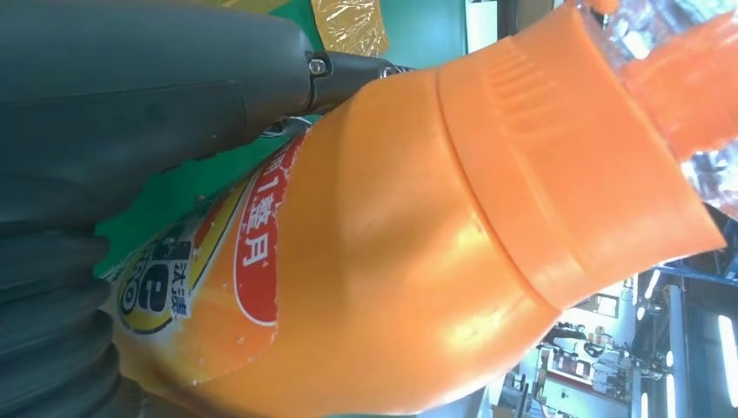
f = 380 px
Looking through the camera, point [321, 35] is about 347 millimeters away.
